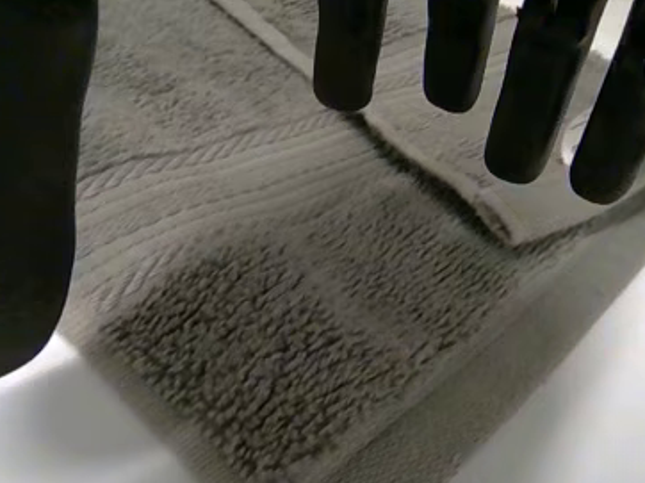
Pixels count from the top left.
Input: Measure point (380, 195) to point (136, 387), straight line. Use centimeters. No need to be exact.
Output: 10
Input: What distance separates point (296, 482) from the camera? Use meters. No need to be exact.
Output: 0.13
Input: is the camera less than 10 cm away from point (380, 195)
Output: No
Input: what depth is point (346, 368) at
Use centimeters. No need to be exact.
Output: 15
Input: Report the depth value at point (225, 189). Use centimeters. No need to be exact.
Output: 19
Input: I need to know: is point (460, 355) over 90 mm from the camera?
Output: Yes
